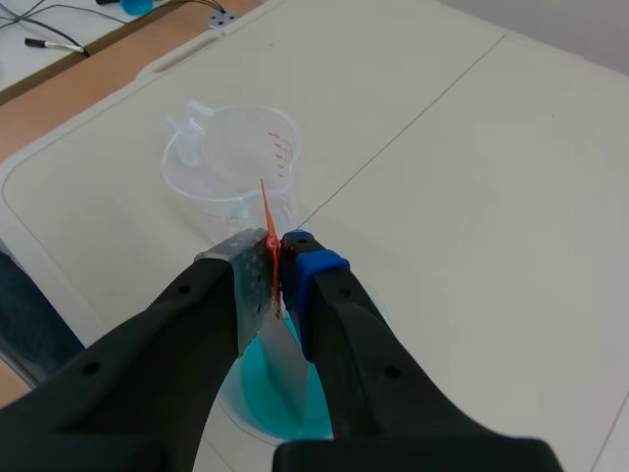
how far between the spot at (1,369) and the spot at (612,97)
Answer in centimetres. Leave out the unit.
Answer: 75.8
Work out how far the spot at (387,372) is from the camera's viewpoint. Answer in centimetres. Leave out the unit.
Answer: 6.7
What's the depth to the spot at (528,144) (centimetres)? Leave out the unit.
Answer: 37.2
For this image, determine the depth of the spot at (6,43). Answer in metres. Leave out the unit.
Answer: 0.843
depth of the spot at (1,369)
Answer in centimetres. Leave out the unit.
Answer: 48.7
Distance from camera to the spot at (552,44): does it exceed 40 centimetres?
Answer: yes
